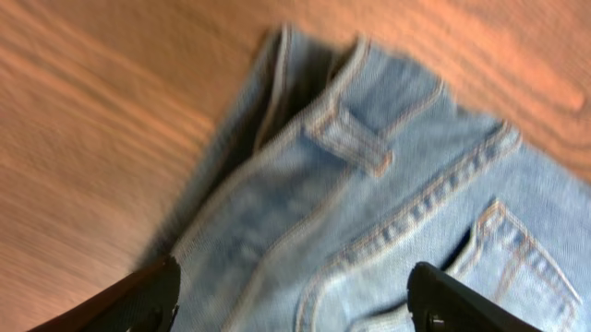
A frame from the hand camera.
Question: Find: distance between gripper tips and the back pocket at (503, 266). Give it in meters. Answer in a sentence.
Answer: Distance from the claw tips to the back pocket at (503, 266) is estimated at 0.122m.

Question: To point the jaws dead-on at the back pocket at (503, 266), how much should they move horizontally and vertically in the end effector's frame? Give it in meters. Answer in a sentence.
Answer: The alignment correction needed for the back pocket at (503, 266) in the end effector's frame is 0.106m right and 0.040m down.

